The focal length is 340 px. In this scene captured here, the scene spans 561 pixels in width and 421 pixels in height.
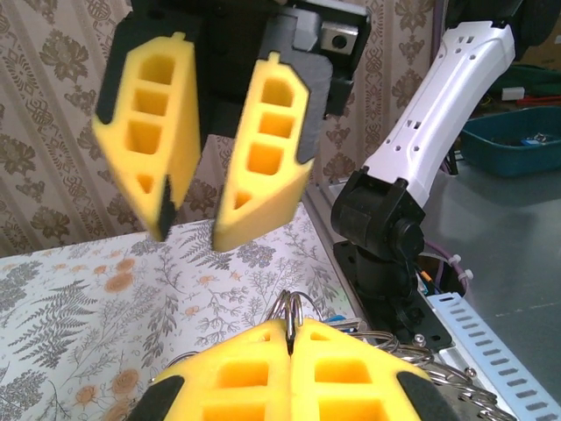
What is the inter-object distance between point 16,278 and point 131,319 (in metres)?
0.253

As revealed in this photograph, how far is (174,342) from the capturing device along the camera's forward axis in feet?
1.286

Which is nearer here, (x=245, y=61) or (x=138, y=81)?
(x=138, y=81)

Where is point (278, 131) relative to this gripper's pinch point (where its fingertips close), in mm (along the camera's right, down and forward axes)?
(-4, -61, 21)

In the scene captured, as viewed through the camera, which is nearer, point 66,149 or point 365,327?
point 365,327

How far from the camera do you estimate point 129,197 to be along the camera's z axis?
10.4cm

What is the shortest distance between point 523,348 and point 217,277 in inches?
14.35

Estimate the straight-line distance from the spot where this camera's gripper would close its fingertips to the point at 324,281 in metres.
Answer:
0.366

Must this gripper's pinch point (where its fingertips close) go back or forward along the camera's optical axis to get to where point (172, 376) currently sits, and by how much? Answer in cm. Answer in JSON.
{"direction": "back", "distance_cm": 3.0}

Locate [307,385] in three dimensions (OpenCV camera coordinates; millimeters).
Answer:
(4, 31, 61)

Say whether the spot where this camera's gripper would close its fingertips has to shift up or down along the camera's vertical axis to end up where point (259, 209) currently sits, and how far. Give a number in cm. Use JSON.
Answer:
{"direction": "up", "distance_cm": 3.5}

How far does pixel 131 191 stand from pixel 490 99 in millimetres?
1273

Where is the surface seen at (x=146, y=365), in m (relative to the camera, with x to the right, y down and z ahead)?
(-0.149, 0.168, 0.369)

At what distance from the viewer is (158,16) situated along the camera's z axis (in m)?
0.121

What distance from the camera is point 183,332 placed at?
1.323ft

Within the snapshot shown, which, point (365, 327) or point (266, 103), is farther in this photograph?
point (365, 327)

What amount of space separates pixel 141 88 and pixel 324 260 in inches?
16.13

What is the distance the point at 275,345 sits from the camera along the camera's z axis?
0.247 ft

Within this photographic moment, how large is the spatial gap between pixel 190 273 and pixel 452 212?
0.424 m

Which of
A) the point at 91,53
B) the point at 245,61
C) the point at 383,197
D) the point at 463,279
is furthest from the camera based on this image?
the point at 91,53

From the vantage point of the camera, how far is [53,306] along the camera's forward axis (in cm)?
46.8

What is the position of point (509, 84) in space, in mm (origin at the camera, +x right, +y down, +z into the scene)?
(744, -415, 1110)

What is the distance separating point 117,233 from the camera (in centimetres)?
67.3

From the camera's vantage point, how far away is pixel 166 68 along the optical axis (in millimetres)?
114

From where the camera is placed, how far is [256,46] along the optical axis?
0.435 ft

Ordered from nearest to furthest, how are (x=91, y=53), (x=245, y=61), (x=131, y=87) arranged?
(x=131, y=87)
(x=245, y=61)
(x=91, y=53)

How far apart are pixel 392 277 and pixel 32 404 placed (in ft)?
1.303
